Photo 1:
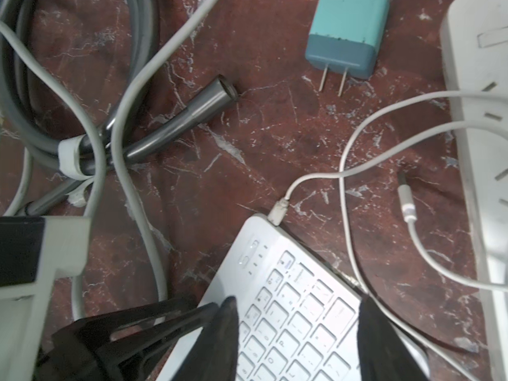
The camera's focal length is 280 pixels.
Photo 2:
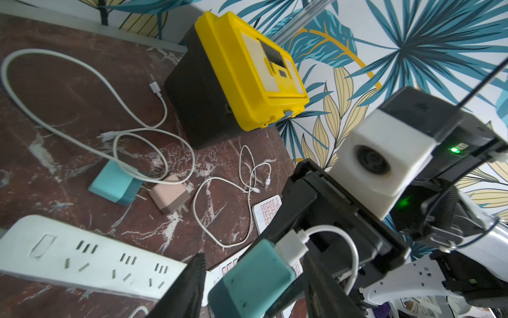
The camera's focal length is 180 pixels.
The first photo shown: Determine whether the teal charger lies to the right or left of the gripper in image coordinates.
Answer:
Right
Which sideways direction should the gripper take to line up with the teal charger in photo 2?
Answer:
Left
